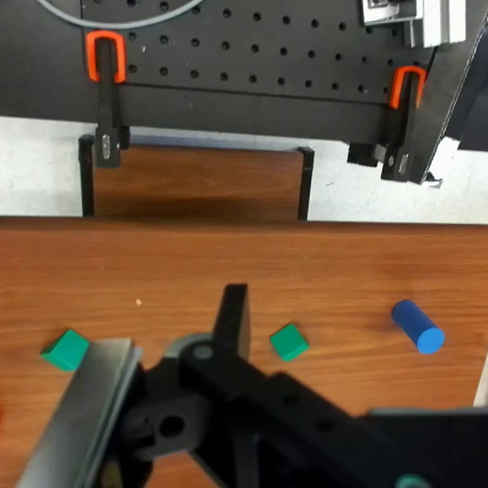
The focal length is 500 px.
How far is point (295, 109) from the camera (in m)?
0.46
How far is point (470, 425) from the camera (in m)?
0.09
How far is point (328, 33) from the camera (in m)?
0.44
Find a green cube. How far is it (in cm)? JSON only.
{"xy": [65, 351], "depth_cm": 46.2}
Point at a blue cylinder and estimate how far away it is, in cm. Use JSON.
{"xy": [411, 319], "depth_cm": 52.0}
